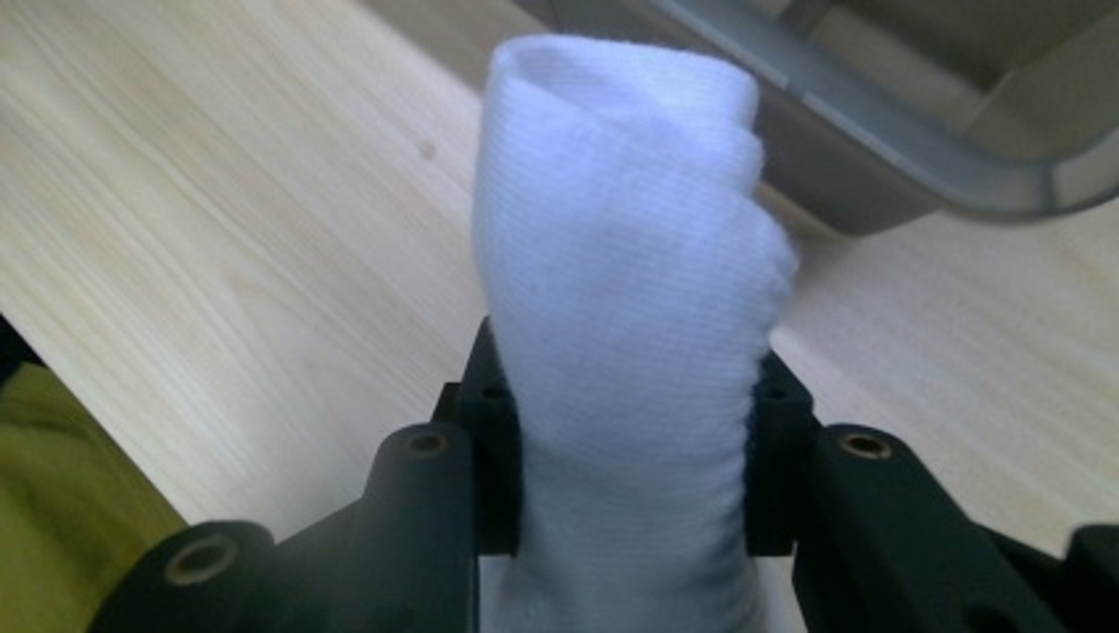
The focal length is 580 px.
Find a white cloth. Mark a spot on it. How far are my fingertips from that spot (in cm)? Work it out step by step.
Where the fingertips would meet: at (603, 349), depth ≈ 11.2 cm
White cloth: at (639, 262), depth ≈ 6.8 cm
Forward = object depth - fingertip depth = 6.8 - 11.2 = -4.4 cm
Right of the fingertips ≈ 0.1 cm
Down from the fingertips ≈ -1.3 cm
Distance = √(forward² + right² + down²) = √((-4.4)² + 0.1² + (-1.3)²) = 4.6 cm
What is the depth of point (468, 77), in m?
0.19
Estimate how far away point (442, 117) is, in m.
0.19
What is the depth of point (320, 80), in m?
0.20
